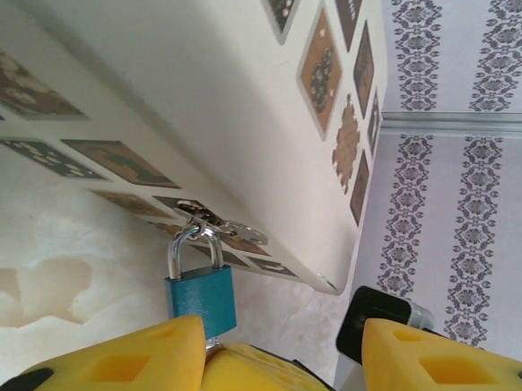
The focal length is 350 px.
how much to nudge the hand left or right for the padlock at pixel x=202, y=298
left by 2.9 centimeters
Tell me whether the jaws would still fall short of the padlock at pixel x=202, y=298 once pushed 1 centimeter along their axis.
yep
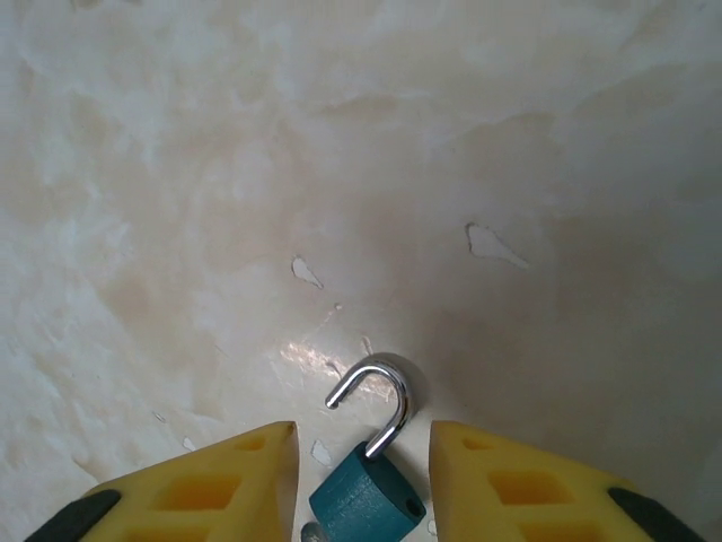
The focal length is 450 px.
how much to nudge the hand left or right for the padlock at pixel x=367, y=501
right by 0.1 centimeters
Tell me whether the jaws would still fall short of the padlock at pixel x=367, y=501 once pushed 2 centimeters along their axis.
nope
